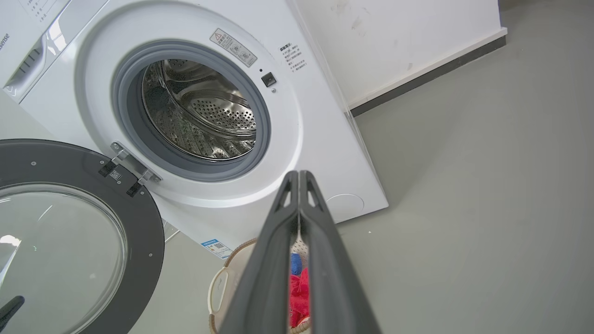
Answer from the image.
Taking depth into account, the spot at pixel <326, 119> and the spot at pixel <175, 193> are 470 millimetres apart.
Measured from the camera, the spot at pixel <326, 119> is 468 millimetres away.
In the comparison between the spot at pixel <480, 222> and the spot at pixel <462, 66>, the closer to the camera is the spot at pixel <480, 222>.
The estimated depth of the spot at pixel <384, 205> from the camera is 632 millimetres.
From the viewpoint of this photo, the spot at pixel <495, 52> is 890 millimetres away.
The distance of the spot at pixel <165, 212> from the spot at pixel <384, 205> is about 632 millimetres.
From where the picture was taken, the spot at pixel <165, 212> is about 674 millimetres away.
